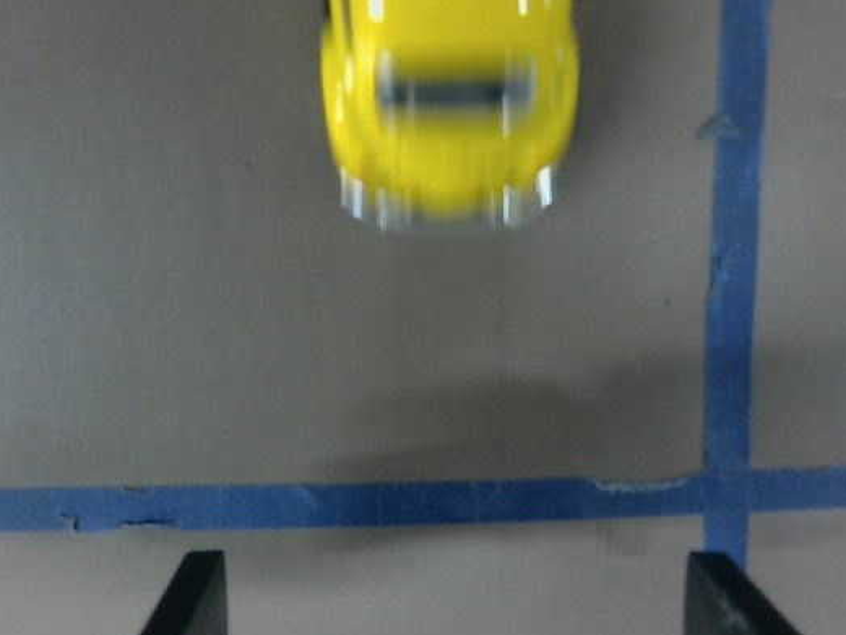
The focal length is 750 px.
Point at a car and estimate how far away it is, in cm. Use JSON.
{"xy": [450, 51], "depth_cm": 12.4}
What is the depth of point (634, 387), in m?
0.168
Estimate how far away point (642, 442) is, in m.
0.170
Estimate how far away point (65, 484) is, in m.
0.169
